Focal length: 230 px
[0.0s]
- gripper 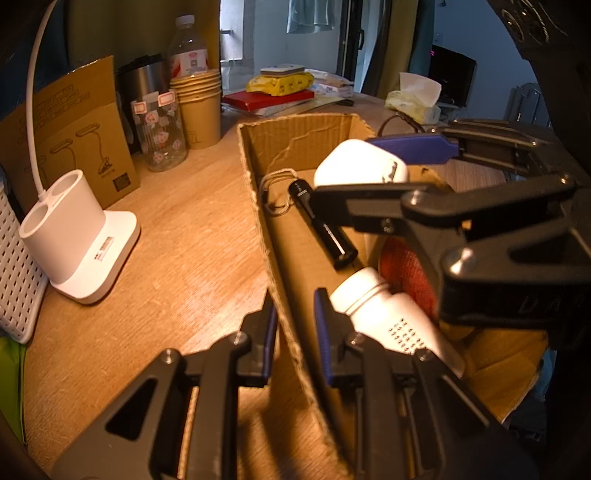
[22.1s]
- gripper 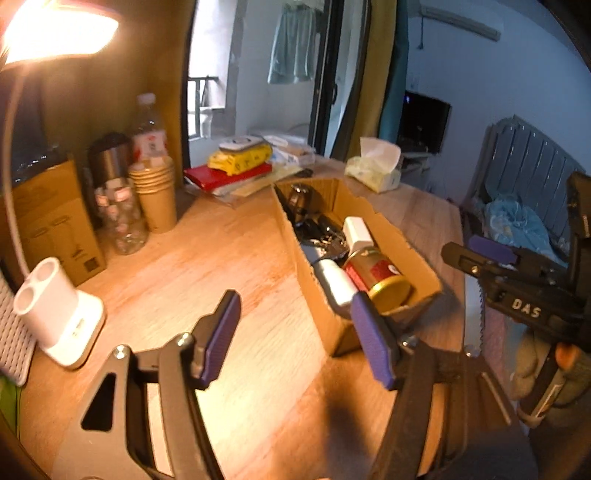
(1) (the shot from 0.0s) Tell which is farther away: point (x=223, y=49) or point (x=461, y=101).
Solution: point (x=223, y=49)
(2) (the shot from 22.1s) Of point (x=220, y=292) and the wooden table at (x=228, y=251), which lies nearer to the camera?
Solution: point (x=220, y=292)
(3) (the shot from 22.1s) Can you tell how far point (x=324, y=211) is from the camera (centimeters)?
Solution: 40.1
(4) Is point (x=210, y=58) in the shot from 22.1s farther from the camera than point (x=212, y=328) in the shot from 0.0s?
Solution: yes
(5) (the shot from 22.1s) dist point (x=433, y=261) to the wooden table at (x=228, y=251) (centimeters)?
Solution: 32.7
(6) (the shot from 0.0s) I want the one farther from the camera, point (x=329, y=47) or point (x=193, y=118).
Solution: point (x=329, y=47)
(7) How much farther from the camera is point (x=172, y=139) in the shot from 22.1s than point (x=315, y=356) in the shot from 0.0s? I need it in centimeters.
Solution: 24.3
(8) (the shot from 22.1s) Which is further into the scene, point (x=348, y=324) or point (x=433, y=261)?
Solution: point (x=433, y=261)
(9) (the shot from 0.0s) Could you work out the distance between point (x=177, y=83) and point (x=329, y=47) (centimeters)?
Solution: 219.4
